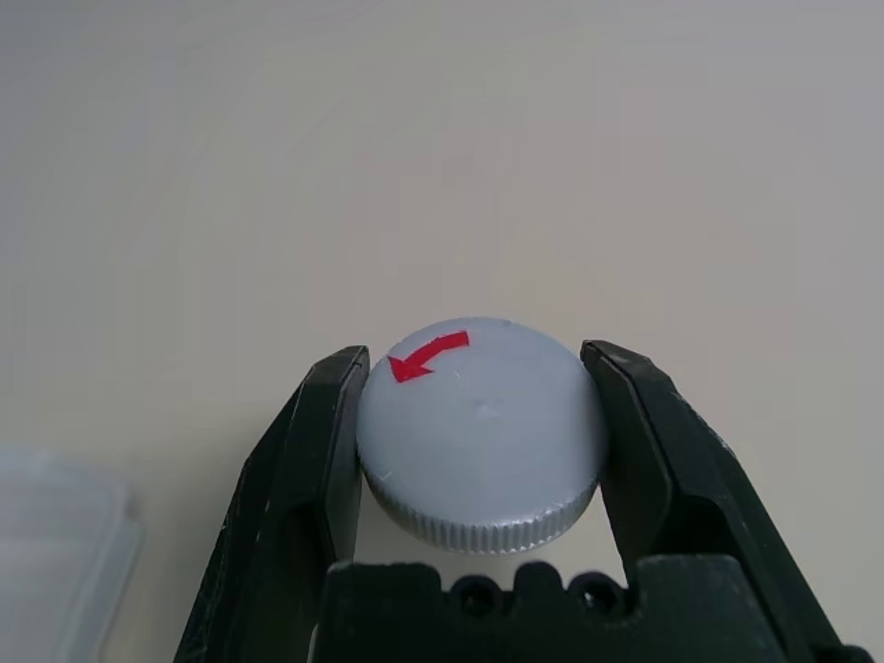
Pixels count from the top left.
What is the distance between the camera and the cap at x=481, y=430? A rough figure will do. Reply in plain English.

The distance from the camera to the cap at x=481, y=430 is 4 in.

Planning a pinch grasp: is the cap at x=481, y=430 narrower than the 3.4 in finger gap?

Yep

